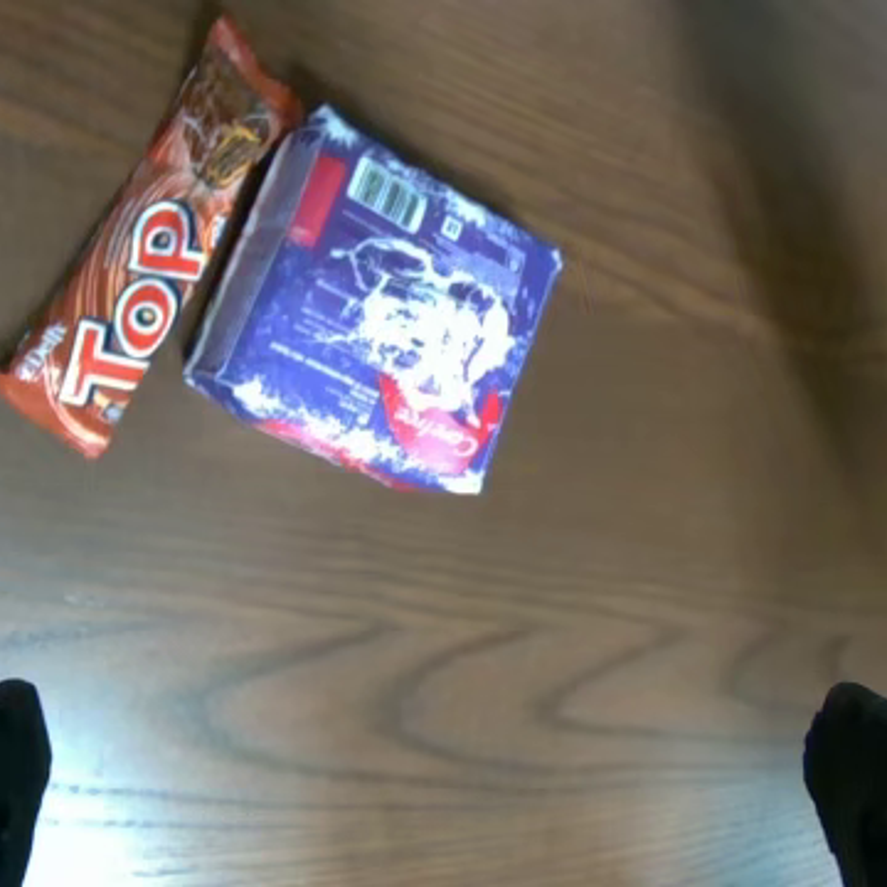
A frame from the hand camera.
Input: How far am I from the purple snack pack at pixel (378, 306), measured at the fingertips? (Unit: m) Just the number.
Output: 0.240
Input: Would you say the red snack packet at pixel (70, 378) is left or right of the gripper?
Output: left
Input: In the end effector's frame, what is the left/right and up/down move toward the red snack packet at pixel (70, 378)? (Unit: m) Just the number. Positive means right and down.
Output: (-0.134, 0.038)
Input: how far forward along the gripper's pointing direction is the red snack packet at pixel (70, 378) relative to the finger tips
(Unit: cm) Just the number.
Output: 21.1
